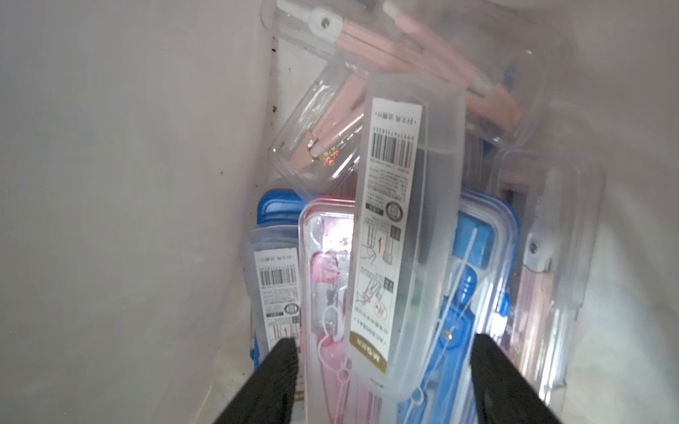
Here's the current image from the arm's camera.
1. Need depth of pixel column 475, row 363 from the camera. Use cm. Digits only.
9.3
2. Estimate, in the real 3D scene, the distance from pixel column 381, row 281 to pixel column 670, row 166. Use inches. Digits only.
5.0
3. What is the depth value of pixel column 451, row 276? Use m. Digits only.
0.129
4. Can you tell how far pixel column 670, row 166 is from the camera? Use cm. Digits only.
11.2
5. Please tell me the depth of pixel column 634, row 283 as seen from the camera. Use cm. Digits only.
12.7
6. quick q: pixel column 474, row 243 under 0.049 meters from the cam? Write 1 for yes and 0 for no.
0
